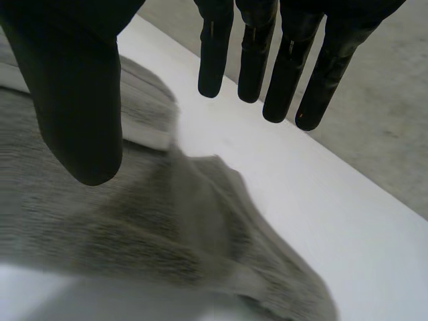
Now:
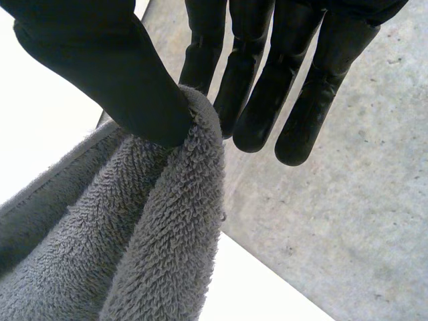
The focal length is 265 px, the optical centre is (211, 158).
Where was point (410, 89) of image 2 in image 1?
out of view
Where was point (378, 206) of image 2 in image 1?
[410, 36]
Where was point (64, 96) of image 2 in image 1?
out of view
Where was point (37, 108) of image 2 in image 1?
out of view
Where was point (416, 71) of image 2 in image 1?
out of view
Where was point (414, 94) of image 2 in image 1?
out of view
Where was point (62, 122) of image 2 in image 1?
out of view
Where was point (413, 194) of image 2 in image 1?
out of view
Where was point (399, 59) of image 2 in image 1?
out of view
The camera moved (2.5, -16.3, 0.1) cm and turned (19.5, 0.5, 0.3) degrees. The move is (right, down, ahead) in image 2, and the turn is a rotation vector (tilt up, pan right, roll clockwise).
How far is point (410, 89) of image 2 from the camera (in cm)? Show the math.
In image 1: out of view, so can't triangulate
Depth by eye ≈ 55.7 cm
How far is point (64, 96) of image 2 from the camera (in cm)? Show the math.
In image 1: out of view, so can't triangulate
Depth by eye ≈ 81.8 cm
